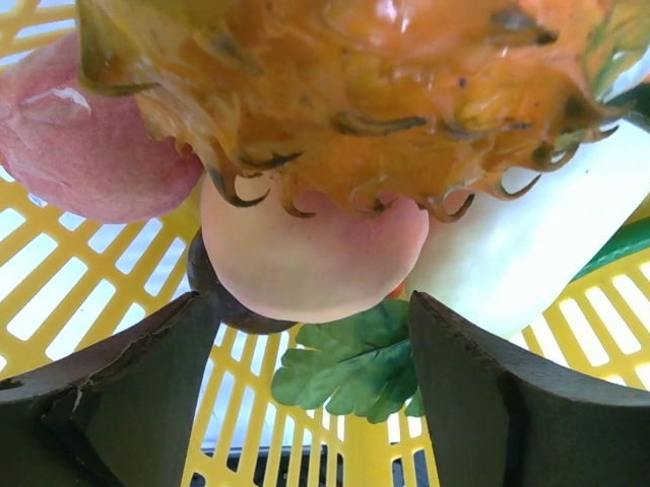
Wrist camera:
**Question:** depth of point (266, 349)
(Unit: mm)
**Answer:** 238 mm

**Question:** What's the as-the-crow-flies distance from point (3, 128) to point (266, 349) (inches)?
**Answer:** 6.2 in

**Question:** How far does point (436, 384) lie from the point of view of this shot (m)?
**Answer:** 0.117 m

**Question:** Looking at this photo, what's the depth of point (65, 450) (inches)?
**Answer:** 2.5 in

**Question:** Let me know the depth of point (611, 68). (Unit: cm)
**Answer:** 6.8 cm

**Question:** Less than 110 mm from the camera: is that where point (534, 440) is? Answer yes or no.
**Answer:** yes

